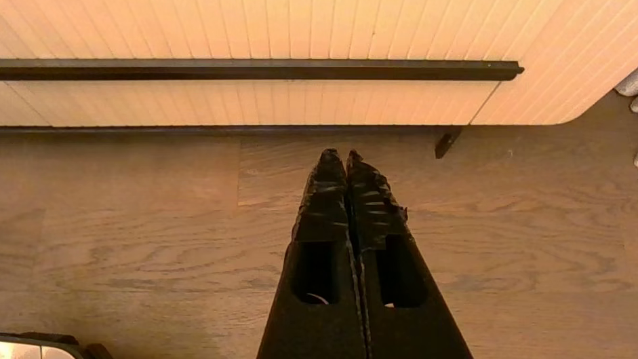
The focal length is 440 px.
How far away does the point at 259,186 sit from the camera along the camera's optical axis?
0.724m

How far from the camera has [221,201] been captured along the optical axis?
0.716 meters

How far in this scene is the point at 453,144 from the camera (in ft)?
2.485

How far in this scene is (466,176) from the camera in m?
0.740

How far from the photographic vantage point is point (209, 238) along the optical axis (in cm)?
69.4

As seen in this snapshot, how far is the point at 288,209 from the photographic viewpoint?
70.8 cm

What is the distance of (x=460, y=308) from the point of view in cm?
65.7

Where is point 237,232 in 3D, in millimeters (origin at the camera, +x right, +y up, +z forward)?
(-131, -85, 695)

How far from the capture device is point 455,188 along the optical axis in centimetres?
73.1

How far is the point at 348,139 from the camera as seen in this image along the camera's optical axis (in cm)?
75.4
